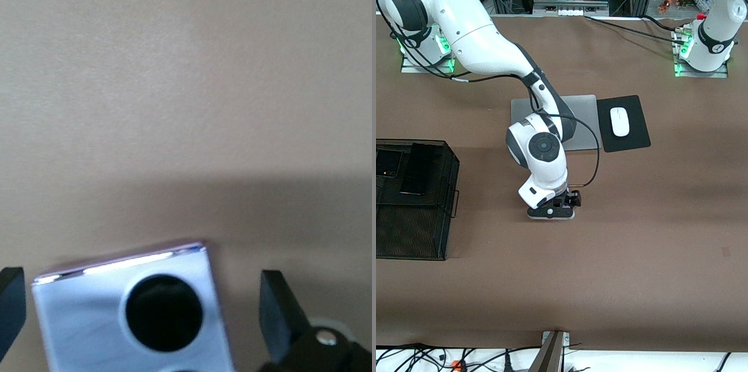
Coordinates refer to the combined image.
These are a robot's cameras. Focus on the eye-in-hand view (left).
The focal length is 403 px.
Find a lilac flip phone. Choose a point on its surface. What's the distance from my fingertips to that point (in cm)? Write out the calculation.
Where the fingertips would meet: at (146, 280), depth ≈ 16.4 cm
Lilac flip phone: at (133, 319), depth ≈ 16.4 cm
Ahead = object depth - fingertip depth = 16.4 - 16.4 = 0.0 cm
Right of the fingertips ≈ -0.5 cm
Down from the fingertips ≈ 1.7 cm
Total distance = √(ahead² + right² + down²) = √(0.0² + (-0.5)² + 1.7²) = 1.8 cm
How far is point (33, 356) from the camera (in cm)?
18.2
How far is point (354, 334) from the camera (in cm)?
17.6
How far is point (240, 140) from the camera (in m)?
0.180
